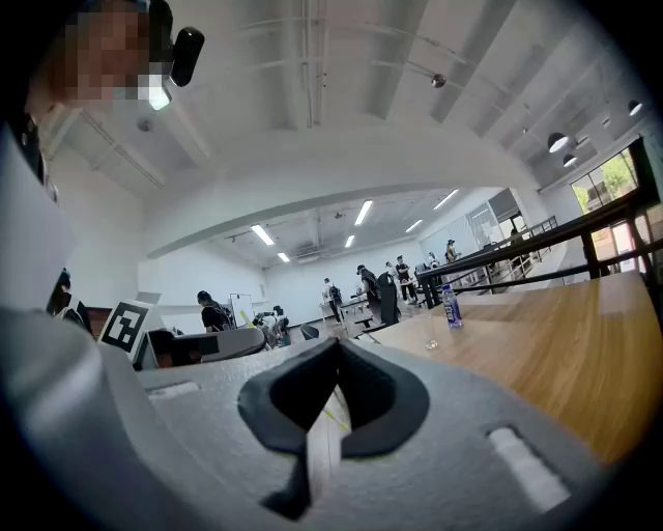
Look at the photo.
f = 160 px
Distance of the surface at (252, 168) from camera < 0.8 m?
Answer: No
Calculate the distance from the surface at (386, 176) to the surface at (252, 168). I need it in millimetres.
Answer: About 1827 mm
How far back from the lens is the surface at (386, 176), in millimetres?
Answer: About 1915 mm
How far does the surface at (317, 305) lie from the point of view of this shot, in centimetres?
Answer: About 584.9 cm
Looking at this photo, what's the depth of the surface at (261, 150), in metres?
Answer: About 1.854 m
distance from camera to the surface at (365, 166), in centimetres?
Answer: About 192.2 cm
